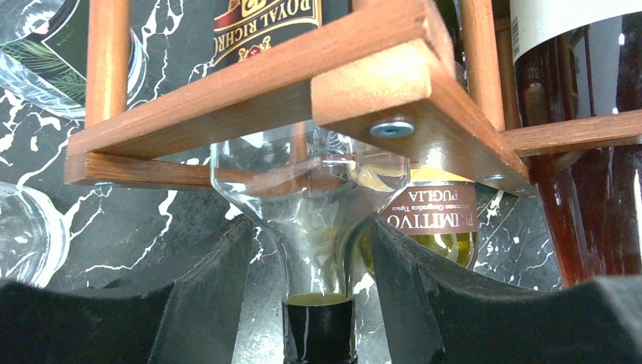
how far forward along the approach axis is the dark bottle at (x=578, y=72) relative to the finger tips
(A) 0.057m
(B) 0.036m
(A) 0.057m
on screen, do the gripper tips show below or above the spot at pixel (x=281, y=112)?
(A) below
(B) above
(A) below
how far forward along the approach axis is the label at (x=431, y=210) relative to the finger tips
0.020m
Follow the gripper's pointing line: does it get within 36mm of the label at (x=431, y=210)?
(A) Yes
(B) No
(B) No
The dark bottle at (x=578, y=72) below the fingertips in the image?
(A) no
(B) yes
(A) no
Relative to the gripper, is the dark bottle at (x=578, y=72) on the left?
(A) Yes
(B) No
(B) No
